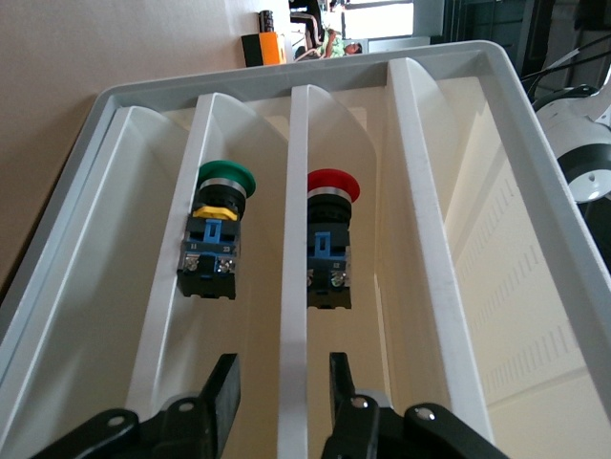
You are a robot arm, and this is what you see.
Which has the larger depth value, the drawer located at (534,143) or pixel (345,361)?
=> drawer located at (534,143)
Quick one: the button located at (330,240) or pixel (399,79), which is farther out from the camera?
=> pixel (399,79)
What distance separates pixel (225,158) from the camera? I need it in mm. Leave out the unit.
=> 261
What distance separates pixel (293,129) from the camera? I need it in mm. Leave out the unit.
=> 221
